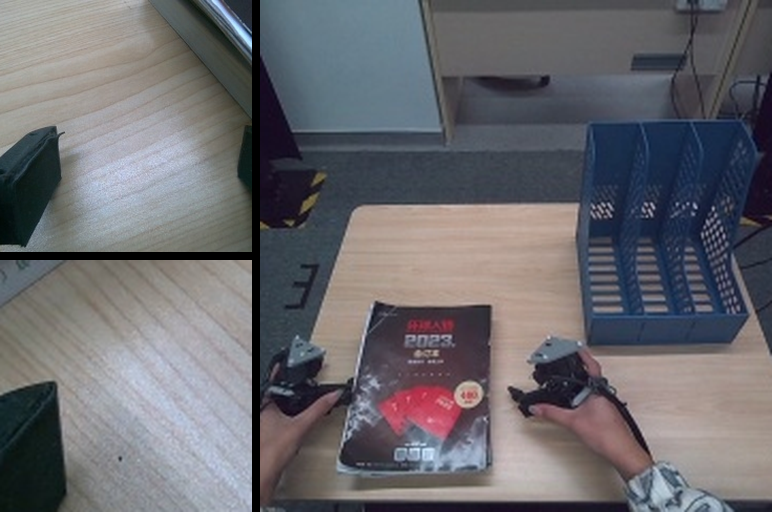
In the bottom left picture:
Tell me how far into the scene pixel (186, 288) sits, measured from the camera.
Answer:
about 12.5cm
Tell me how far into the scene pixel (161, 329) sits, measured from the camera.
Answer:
about 12.1cm
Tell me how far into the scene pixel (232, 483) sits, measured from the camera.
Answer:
about 10.0cm
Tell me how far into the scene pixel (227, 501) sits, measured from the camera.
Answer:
about 9.8cm
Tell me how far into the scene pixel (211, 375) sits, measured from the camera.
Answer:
about 11.2cm
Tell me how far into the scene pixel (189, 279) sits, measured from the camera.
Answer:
about 12.6cm
